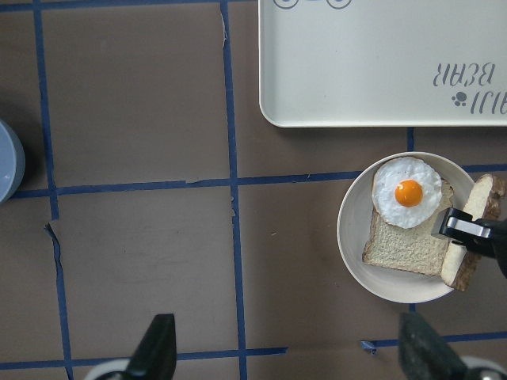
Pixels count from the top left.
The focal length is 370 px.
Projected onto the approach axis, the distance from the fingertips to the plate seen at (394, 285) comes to 32.8 centimetres.
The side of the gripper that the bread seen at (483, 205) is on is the right.
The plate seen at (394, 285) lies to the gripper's right.
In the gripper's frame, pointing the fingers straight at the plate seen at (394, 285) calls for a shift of 17.7 centimetres to the right and 10.6 centimetres down.
